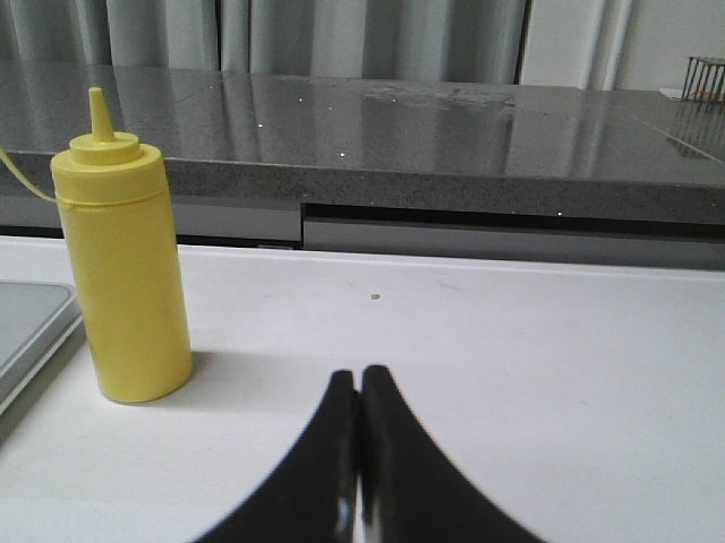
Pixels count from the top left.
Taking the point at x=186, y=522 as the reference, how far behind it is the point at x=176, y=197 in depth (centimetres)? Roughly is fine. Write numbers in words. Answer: twenty-nine centimetres
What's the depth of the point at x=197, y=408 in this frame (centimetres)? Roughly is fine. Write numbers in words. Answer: thirty-seven centimetres
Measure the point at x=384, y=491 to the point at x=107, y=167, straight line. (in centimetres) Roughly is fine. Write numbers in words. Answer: twenty-nine centimetres
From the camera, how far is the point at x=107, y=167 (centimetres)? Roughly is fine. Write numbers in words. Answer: thirty-one centimetres
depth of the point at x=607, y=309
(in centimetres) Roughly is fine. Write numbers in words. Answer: fifty-one centimetres
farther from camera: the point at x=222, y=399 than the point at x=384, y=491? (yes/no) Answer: yes
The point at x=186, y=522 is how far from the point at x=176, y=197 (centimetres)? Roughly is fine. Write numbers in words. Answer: thirty-seven centimetres
